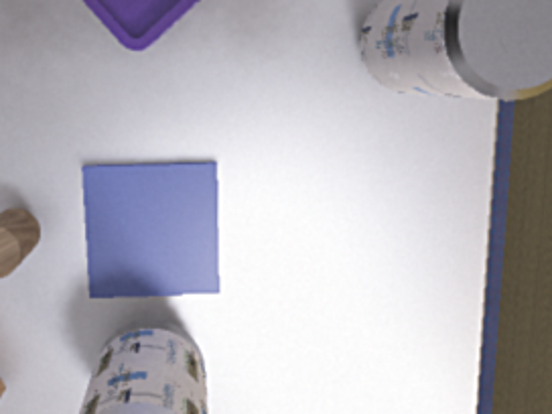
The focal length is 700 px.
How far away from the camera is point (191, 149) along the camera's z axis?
38.6 cm

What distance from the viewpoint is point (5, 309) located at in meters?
0.390

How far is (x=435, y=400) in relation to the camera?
0.431 meters

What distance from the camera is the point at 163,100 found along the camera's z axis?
37.9cm
